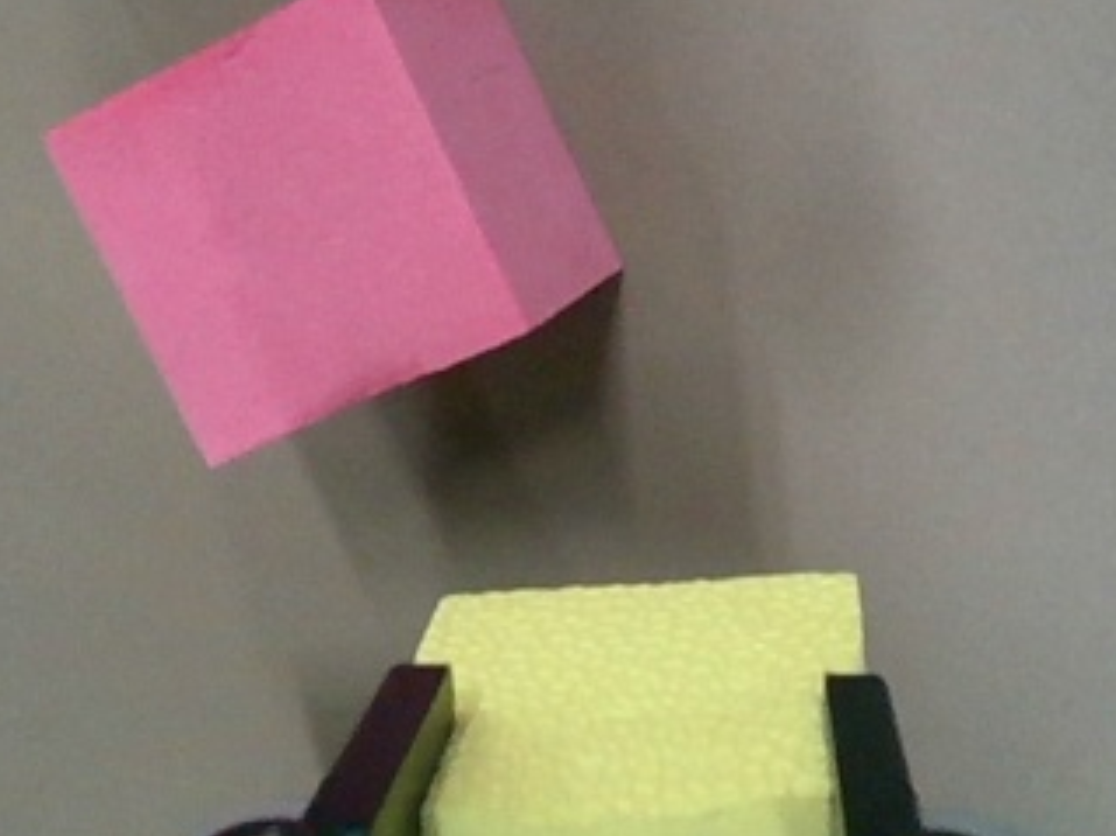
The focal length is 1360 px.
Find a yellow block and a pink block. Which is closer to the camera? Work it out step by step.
Yellow block: at (627, 820), depth ≈ 13.6 cm
Pink block: at (334, 208), depth ≈ 20.3 cm
Depths: 13.6 < 20.3
Answer: yellow block
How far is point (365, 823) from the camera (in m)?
0.124
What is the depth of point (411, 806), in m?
0.137
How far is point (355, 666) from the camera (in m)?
0.284
